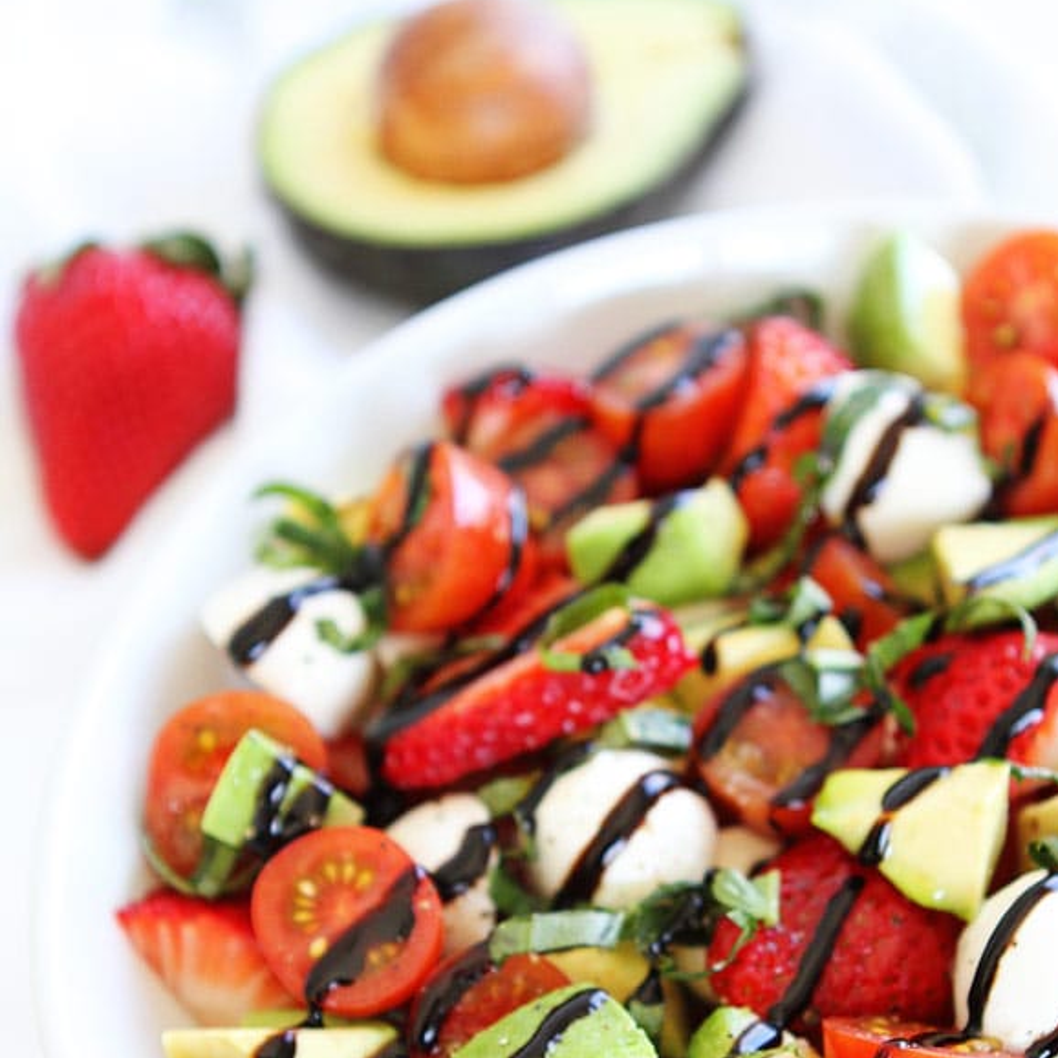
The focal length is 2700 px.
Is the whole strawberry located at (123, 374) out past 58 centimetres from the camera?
no

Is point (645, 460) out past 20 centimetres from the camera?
yes

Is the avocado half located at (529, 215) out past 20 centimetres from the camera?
yes

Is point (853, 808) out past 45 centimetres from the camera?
no

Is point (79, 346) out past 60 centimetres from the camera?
no

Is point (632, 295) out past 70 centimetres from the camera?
no

